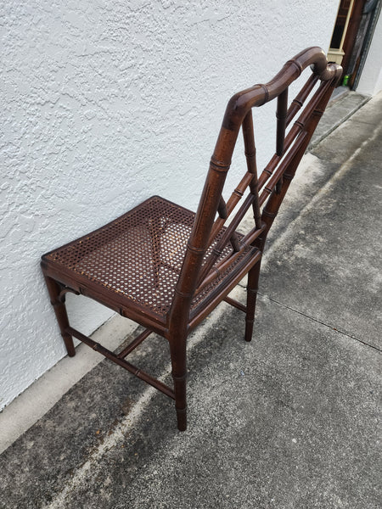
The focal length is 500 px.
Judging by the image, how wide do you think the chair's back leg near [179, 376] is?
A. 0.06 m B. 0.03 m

B

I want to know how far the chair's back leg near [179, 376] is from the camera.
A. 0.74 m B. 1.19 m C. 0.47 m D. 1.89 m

B

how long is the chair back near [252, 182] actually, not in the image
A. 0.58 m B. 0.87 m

A

